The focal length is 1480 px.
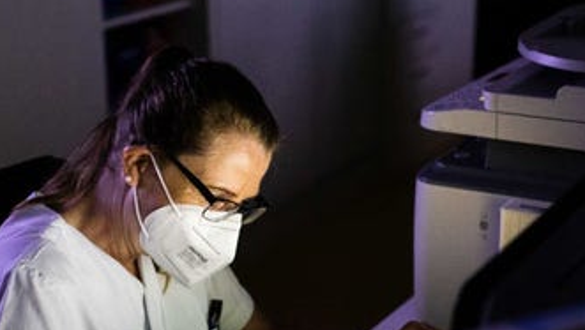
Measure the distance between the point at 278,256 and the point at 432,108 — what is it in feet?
8.14

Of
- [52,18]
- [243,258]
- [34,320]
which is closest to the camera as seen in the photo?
[34,320]

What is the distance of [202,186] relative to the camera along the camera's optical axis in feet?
6.45

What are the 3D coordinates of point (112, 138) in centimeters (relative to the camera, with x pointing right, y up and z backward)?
(-24, 4, -202)

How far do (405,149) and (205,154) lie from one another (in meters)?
3.65

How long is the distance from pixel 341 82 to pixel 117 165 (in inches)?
126

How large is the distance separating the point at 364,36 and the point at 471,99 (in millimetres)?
3169

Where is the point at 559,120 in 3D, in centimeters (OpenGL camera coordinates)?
(36, 6, -196)

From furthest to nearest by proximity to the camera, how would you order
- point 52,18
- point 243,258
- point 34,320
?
point 243,258
point 52,18
point 34,320

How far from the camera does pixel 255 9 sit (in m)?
4.58

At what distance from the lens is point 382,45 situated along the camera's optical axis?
535 cm

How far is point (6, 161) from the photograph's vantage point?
365 centimetres

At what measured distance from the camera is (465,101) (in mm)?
2055

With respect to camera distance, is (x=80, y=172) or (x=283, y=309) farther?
(x=283, y=309)

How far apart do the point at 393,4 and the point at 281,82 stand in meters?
0.79

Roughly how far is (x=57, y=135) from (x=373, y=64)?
1802 mm

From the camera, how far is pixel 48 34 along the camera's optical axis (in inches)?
147

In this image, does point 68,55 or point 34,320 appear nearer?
point 34,320

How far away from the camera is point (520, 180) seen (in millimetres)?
1993

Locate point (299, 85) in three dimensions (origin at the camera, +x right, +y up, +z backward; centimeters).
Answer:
(2, 26, -488)

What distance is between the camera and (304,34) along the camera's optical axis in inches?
191

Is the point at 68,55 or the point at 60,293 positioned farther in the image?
the point at 68,55

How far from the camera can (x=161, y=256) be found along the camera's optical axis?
6.49ft
